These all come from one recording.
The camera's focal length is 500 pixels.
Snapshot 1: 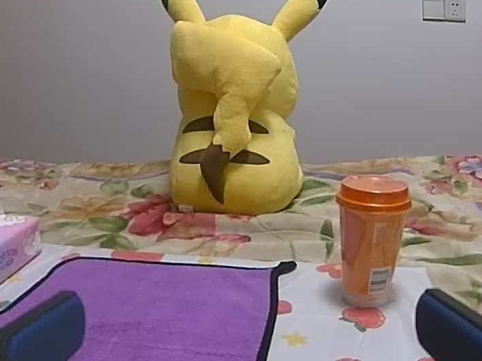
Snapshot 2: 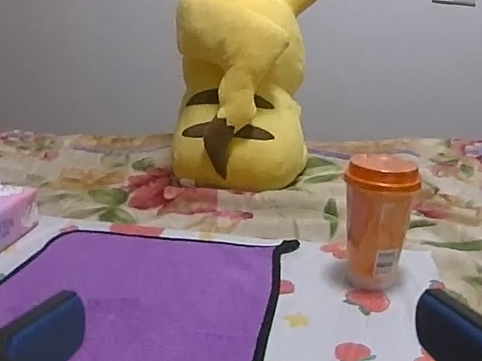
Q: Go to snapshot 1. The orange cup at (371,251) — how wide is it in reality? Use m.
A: 0.066 meters
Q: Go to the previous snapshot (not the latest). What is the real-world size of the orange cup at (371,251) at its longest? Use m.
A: 0.147 meters
